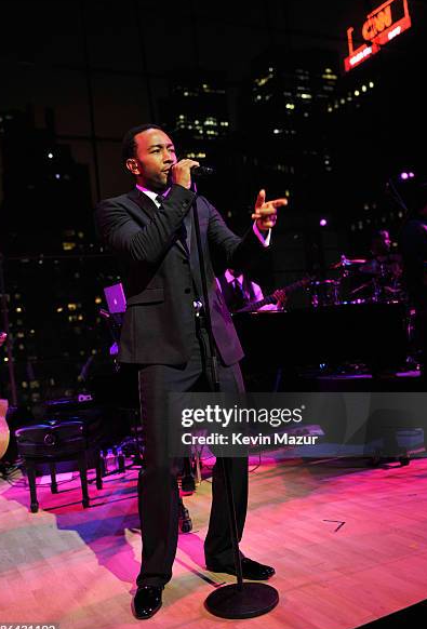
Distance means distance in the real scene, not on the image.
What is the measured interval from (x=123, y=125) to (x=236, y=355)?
7382 millimetres

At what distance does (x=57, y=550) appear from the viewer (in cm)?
318

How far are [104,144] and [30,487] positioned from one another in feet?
19.3

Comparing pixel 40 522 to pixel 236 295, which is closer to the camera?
pixel 40 522

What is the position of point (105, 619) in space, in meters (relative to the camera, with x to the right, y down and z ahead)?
(-0.41, 1.17, 2.20)

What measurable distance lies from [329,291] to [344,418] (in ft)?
10.4

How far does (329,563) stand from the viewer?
2.50 m

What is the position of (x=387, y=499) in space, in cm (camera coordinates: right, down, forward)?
(103, 110, 340)

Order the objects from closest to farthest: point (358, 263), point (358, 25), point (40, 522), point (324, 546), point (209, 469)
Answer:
point (324, 546)
point (40, 522)
point (209, 469)
point (358, 263)
point (358, 25)

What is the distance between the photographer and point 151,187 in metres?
2.37

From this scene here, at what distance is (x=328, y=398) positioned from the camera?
213 inches

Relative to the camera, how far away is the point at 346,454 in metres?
4.80

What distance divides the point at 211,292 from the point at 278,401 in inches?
154

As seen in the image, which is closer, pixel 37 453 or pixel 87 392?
pixel 37 453

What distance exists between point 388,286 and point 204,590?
5977 millimetres

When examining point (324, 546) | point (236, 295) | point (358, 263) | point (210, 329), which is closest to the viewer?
point (210, 329)

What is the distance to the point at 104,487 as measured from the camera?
189 inches

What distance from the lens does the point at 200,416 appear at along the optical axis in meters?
2.27

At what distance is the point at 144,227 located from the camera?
2134 millimetres

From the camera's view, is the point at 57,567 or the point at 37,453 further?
the point at 37,453

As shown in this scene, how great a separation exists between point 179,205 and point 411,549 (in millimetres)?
1823

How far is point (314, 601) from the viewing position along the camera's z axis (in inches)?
84.1

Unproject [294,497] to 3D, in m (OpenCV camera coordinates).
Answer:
(0.52, 1.18, 3.69)
